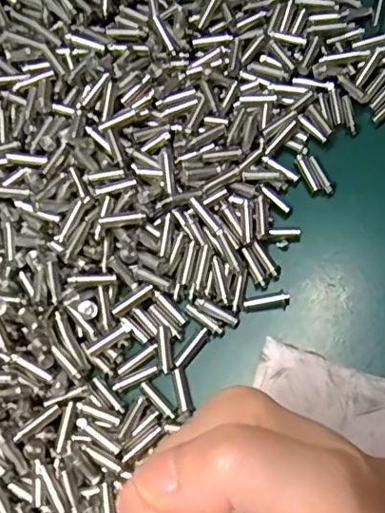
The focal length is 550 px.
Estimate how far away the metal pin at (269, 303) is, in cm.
24.8
